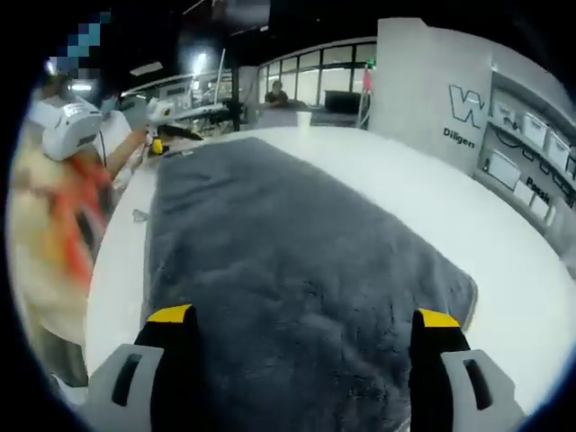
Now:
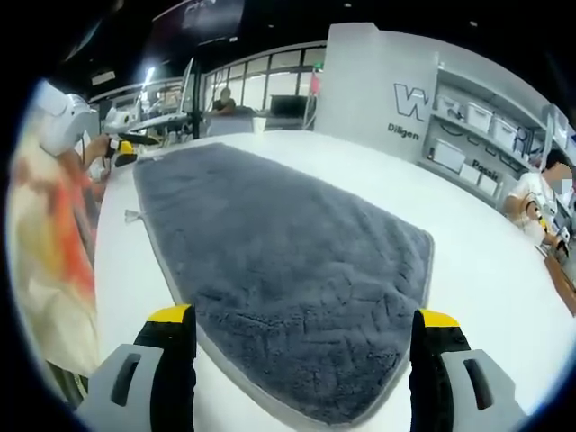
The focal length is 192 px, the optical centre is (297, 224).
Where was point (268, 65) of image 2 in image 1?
[320, 60]
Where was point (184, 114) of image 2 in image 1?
[223, 106]
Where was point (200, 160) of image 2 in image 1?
[227, 157]
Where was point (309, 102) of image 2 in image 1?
[362, 99]
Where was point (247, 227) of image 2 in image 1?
[239, 251]
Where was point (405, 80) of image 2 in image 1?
[459, 82]
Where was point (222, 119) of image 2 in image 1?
[275, 111]
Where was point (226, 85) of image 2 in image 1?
[278, 77]
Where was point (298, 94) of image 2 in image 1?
[352, 90]
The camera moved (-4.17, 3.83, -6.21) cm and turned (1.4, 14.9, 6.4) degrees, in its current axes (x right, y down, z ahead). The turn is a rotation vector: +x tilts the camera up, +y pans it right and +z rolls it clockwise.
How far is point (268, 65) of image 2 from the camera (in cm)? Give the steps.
In image 1: (320, 60)
Lens distortion: too large to triangulate
Depth ≈ 345.4 cm
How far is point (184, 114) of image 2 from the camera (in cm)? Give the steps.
In image 1: (223, 106)
Lens distortion: too large to triangulate
Depth ≈ 56.7 cm
